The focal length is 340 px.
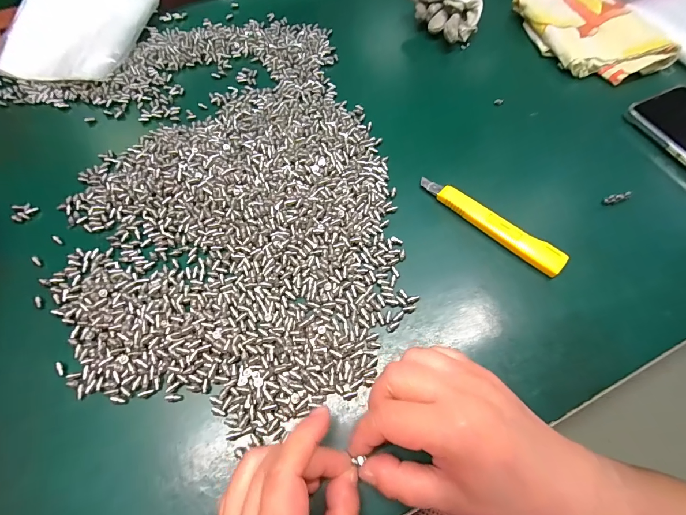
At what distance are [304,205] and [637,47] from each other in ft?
1.328

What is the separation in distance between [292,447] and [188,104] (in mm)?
361

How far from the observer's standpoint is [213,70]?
15.65 inches

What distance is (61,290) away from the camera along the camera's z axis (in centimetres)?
27.3

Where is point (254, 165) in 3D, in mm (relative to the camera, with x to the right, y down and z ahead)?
(-81, -84, 309)

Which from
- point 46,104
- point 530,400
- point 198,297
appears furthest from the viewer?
point 46,104

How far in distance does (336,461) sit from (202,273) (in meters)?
0.173

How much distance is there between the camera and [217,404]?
0.232m

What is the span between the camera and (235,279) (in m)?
0.274

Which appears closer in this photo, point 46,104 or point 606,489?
point 606,489

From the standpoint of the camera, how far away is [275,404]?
0.752 ft

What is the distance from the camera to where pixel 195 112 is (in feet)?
1.202

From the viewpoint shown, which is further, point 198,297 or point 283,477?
point 198,297

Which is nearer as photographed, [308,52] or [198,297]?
[198,297]

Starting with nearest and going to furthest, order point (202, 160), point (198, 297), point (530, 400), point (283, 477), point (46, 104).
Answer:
point (283, 477) < point (530, 400) < point (198, 297) < point (202, 160) < point (46, 104)

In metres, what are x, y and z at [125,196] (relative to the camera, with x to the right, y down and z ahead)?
(-0.198, -0.055, 0.308)

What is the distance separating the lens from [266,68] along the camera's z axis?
1.296 ft

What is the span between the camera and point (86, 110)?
1.223ft

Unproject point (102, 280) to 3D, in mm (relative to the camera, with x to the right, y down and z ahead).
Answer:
(-193, 19, 272)

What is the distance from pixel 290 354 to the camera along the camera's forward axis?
244mm

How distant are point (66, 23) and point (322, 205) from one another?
0.382m

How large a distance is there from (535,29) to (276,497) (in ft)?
1.716

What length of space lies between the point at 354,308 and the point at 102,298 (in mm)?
197
